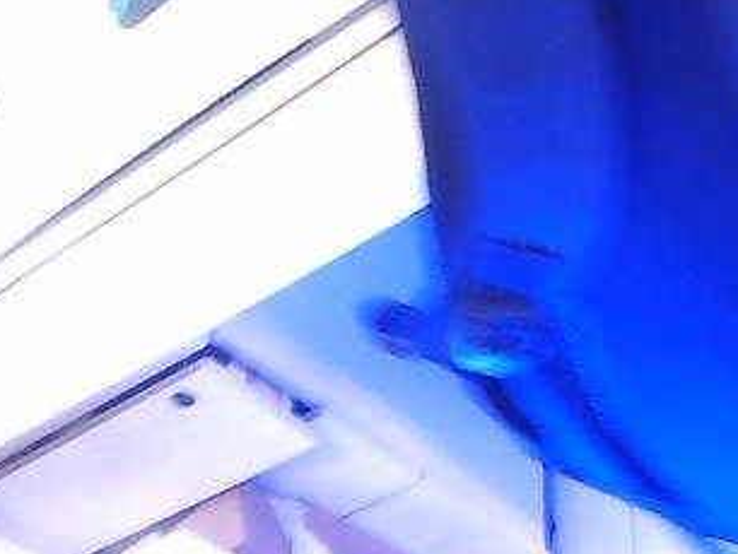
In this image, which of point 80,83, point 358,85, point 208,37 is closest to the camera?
point 358,85

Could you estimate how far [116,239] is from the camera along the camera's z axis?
2.958ft

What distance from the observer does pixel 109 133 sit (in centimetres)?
93.7

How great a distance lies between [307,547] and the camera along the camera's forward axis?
116.8cm

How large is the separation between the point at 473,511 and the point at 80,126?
2.012 ft

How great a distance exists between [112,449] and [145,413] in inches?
2.81

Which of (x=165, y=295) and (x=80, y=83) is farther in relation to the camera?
(x=80, y=83)

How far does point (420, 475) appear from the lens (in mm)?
1222

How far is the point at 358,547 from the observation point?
123.7 centimetres

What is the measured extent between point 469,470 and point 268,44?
63.9 cm

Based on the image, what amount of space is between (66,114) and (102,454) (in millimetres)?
337

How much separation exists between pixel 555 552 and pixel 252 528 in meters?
0.425

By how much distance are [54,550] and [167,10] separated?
0.620 meters

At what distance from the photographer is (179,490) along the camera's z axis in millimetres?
1190

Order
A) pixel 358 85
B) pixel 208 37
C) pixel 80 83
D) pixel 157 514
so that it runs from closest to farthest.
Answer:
pixel 358 85 → pixel 208 37 → pixel 80 83 → pixel 157 514

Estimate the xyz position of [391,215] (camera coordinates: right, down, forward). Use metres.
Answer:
(0.014, -0.038, 0.676)

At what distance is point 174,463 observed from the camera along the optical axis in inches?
45.31

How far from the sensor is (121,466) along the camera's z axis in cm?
115.4

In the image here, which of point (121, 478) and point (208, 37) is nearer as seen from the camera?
point (208, 37)

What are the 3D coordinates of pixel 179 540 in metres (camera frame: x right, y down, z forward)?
(-0.173, 0.243, 1.077)

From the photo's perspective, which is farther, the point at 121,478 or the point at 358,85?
the point at 121,478

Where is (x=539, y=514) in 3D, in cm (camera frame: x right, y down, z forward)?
(21.1, 29.3, 136.9)

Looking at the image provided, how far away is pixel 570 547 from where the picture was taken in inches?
53.55
